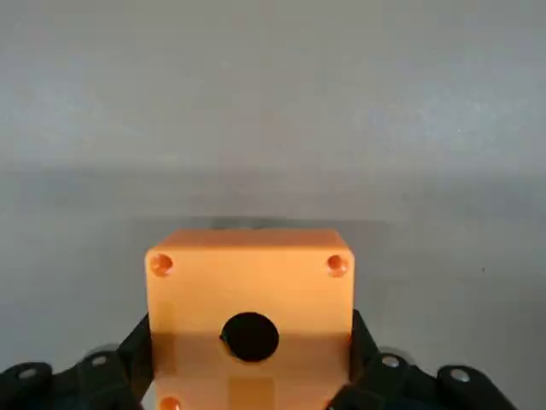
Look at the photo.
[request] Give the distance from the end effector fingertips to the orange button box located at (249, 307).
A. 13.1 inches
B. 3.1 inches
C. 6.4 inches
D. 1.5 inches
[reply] D. 1.5 inches
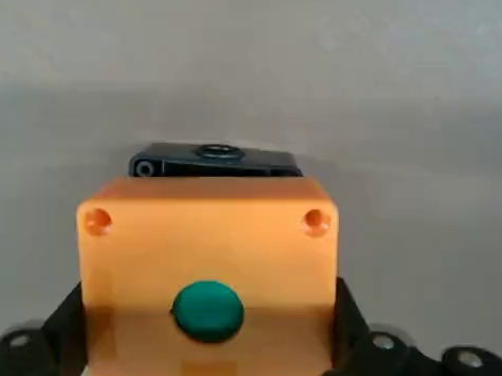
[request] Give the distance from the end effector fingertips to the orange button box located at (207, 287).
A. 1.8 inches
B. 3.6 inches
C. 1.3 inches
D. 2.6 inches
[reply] C. 1.3 inches
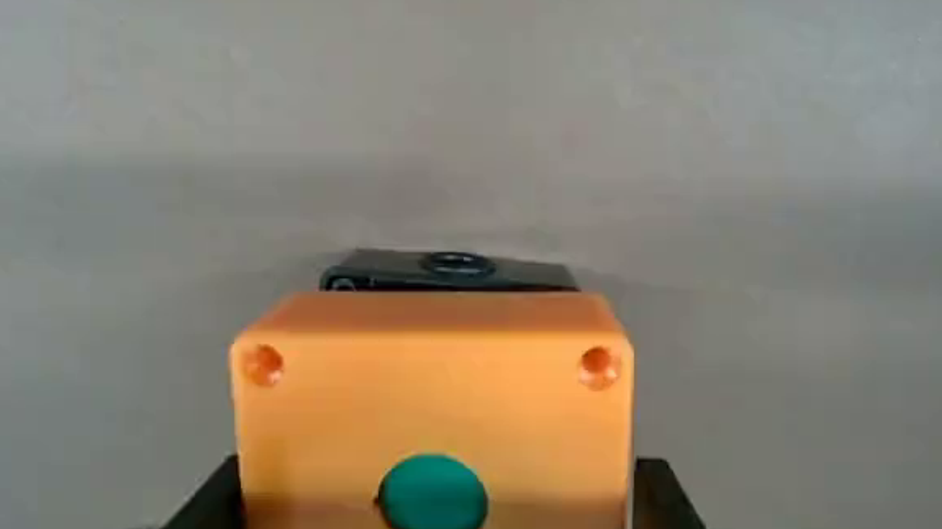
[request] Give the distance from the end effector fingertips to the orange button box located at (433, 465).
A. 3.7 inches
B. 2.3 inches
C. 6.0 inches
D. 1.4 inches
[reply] D. 1.4 inches
